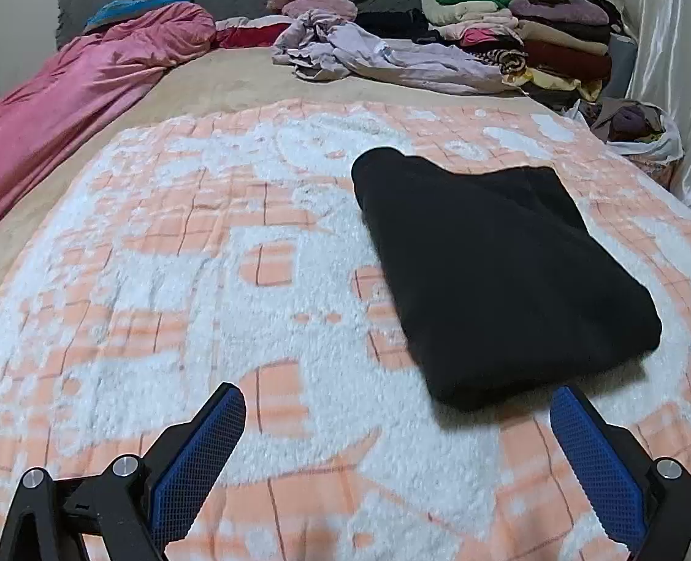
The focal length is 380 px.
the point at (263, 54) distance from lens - 116.6 cm
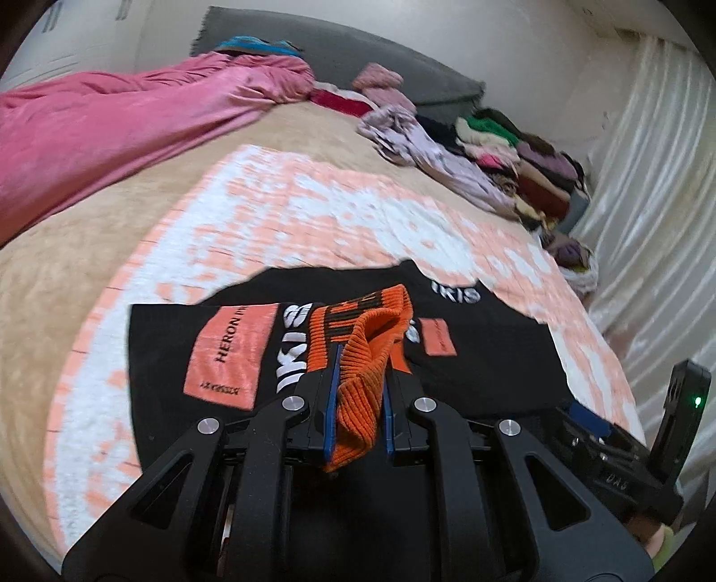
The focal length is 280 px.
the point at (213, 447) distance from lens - 5.6 cm
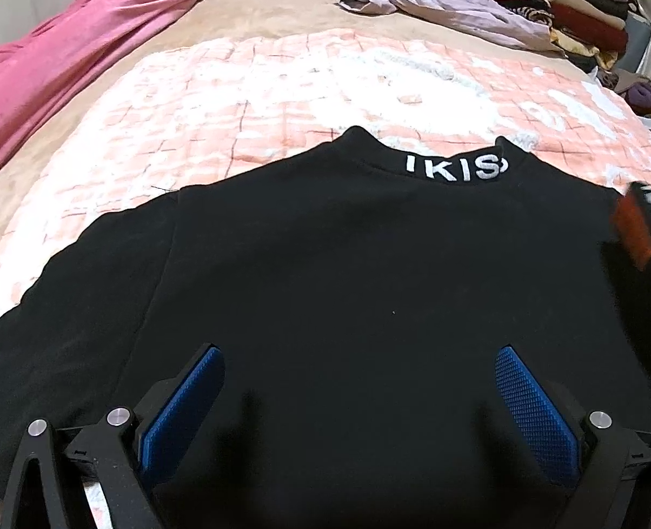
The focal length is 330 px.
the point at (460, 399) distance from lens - 13.0 cm
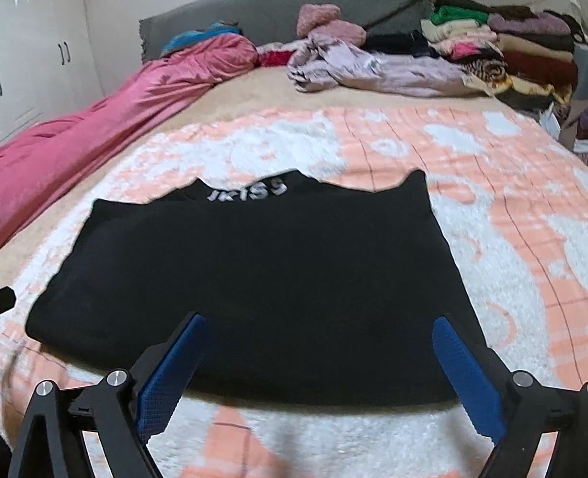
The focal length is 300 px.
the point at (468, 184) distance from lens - 31.1 cm
